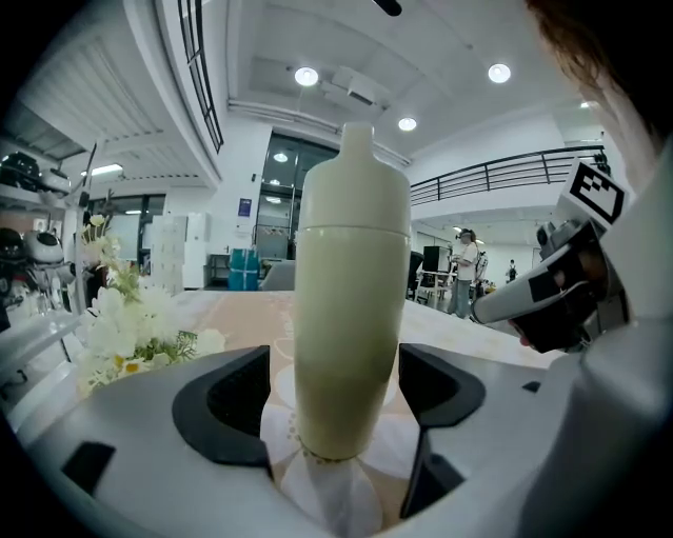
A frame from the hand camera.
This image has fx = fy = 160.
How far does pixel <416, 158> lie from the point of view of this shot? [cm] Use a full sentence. From where the picture was taken, pixel <416, 158> is about 491.6 cm away.
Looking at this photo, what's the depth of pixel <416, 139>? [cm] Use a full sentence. Pixel <416, 139> sits 426.1 cm from the camera.
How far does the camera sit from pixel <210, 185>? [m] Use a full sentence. Seen from the camera, pixel <210, 185> lies at a depth of 2.905 m.
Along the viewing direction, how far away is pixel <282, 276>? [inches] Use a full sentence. Pixel <282, 276> appears at a camera distance of 49.4 in.
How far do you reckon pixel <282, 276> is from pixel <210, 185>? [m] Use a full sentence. The distance separating pixel <282, 276> and pixel <210, 185> is roughly 3.621 m.
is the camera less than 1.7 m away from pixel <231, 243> no
